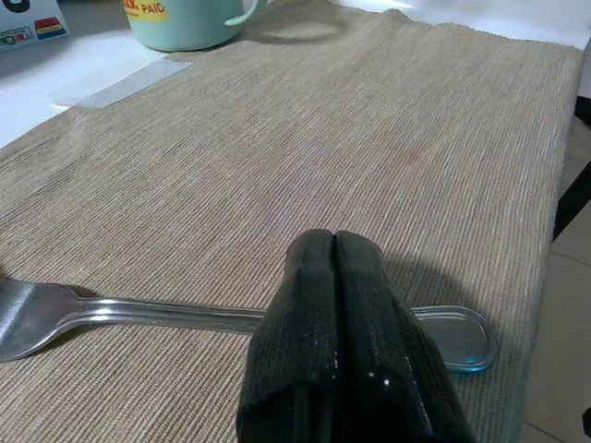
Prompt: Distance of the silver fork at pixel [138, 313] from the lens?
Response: approx. 11.9 cm

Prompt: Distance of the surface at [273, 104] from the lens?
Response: approx. 20.9 cm

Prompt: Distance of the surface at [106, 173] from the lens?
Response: approx. 16.7 cm

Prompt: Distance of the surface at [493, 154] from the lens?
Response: approx. 17.8 cm

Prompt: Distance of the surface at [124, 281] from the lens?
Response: approx. 12.8 cm

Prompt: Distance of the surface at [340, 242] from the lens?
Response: approx. 9.6 cm

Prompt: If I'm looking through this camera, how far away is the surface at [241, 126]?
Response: approx. 19.4 cm

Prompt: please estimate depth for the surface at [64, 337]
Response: approx. 11.3 cm

